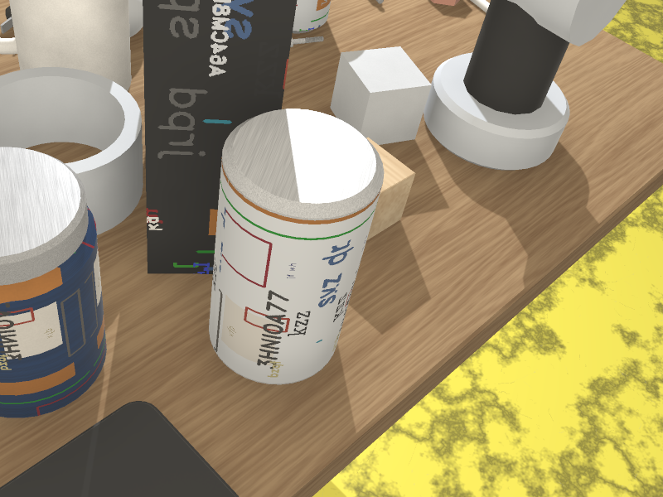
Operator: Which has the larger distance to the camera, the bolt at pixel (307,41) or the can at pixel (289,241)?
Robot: bolt
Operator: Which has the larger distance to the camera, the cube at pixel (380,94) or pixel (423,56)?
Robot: pixel (423,56)
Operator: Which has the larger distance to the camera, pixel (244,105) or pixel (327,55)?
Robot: pixel (327,55)
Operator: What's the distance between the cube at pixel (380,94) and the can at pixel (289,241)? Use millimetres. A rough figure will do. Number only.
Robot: 214
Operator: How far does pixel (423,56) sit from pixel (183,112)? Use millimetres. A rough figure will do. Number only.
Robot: 316
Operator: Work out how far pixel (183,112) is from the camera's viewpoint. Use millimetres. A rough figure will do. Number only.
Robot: 331
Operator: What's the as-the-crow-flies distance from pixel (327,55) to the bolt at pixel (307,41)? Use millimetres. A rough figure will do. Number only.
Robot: 20
